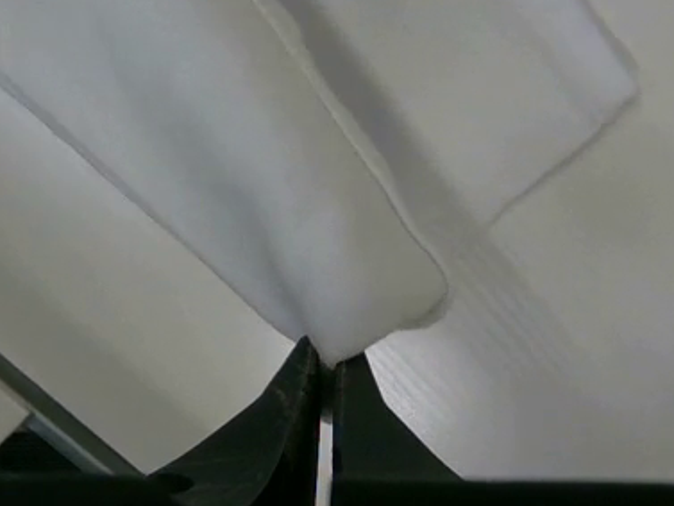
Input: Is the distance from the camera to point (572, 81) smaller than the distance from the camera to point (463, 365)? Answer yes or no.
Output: yes
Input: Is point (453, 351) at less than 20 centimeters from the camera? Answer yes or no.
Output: no
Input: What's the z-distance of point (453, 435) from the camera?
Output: around 31.9 centimeters
